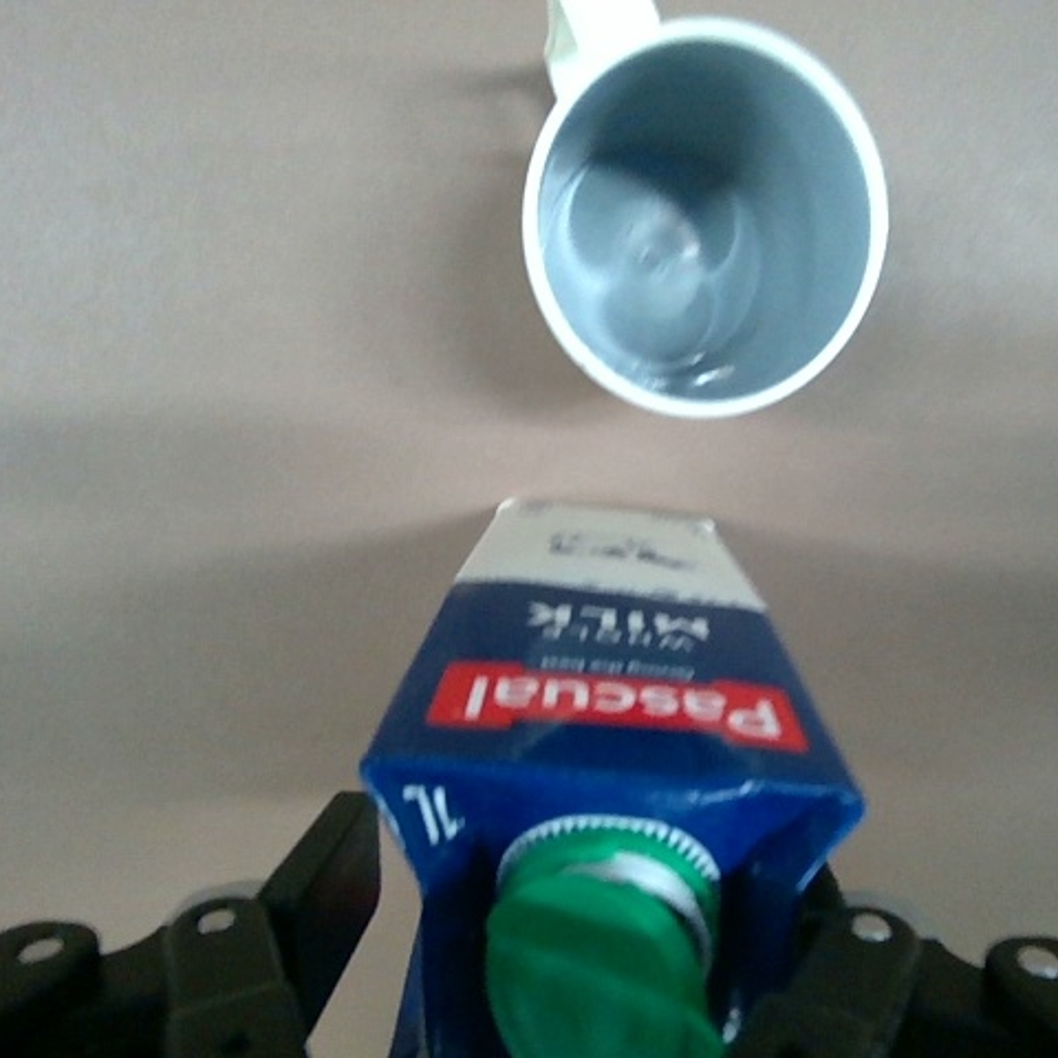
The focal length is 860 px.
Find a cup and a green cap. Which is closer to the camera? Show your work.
Cup: at (706, 214), depth: about 27.2 cm
Green cap: at (602, 924), depth: about 11.2 cm
Comparison: 11.2 < 27.2
Closer: green cap
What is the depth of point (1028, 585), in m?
0.319
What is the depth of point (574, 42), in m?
0.236
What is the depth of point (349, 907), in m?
0.141
